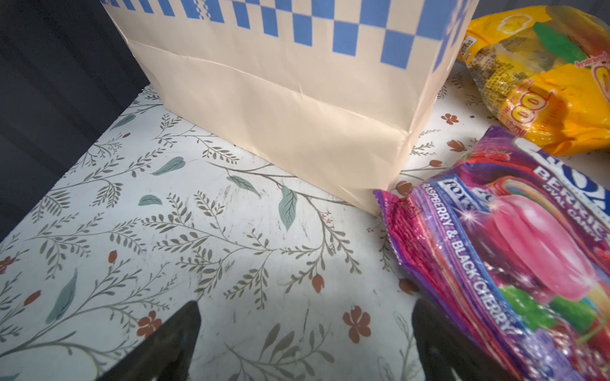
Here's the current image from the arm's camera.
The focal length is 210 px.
Input: I need to know whether the paper bag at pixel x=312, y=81 is less than 20 centimeters from the hand's fingertips.
Output: yes
